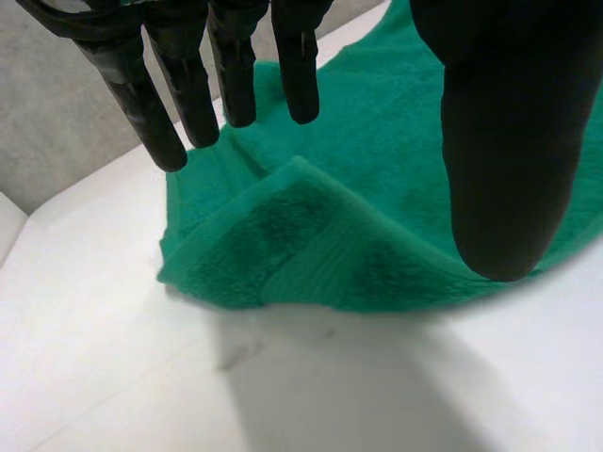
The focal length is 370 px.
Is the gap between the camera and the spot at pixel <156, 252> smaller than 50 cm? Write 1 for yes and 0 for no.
1
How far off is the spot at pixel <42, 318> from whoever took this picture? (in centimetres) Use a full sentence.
The camera is separated from the spot at pixel <42, 318> by 31.8 cm.
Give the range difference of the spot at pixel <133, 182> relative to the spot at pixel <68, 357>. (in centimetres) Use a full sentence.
The camera's distance to the spot at pixel <133, 182> is greater than its distance to the spot at pixel <68, 357> by 24.3 cm.
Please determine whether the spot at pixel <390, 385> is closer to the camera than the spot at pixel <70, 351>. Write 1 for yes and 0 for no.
1
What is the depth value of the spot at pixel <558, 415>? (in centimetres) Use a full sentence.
The z-distance from the camera to the spot at pixel <558, 415> is 12.4 cm.
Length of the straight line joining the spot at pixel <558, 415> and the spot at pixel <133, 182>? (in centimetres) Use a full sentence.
The 3D distance between the spot at pixel <558, 415> and the spot at pixel <133, 182> comes to 51.1 cm.
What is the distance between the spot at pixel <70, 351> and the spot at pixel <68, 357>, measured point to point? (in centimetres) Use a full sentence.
The distance of the spot at pixel <70, 351> from the spot at pixel <68, 357> is about 0.6 cm.
